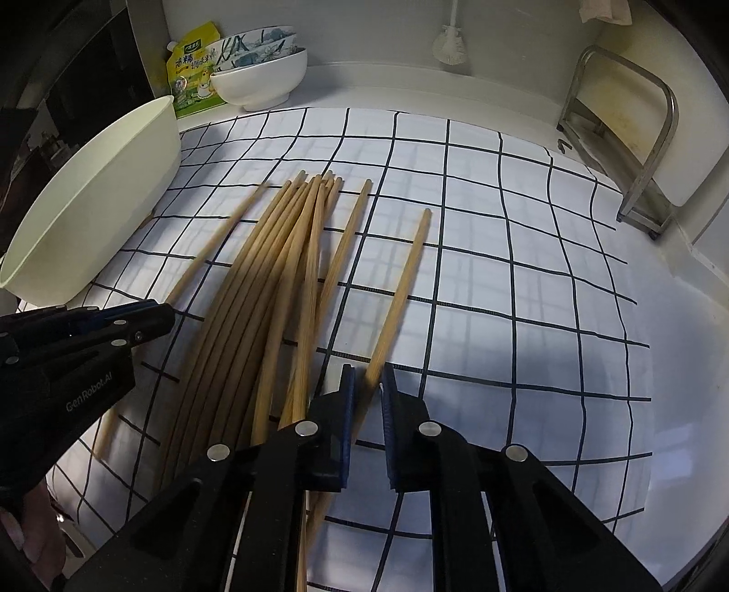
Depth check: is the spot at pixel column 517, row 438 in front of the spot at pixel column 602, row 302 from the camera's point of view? yep
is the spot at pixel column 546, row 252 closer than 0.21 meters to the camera yep
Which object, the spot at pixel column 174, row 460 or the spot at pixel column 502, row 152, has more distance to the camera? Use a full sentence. Between the spot at pixel column 502, row 152 and the spot at pixel column 174, row 460, the one that lies farther from the camera is the spot at pixel column 502, row 152.
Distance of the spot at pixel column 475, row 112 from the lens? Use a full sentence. The spot at pixel column 475, row 112 sits 0.279 meters from the camera.
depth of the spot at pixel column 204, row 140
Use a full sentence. The spot at pixel column 204, row 140 has a depth from the camera of 0.249 meters.
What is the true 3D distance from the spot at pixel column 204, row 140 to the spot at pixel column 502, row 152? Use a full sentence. Going straight from the spot at pixel column 204, row 140 to the spot at pixel column 502, row 152 covers 0.323 meters.
